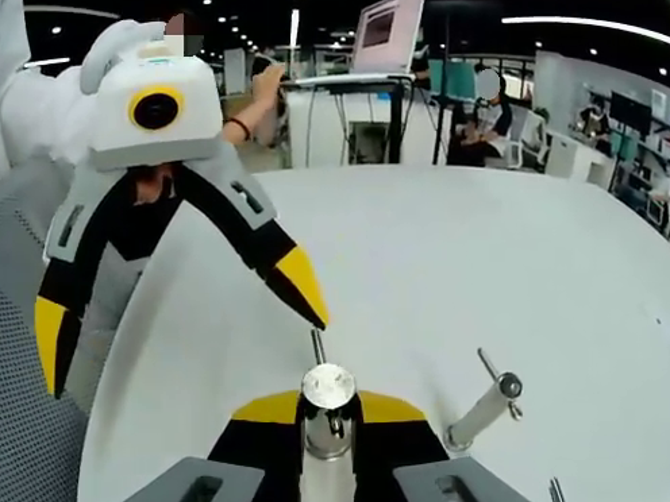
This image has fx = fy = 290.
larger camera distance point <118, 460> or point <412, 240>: point <412, 240>
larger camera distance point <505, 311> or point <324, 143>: point <324, 143>
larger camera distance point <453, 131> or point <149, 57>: point <453, 131>
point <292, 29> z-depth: 388.0cm
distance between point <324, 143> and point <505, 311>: 191.9cm
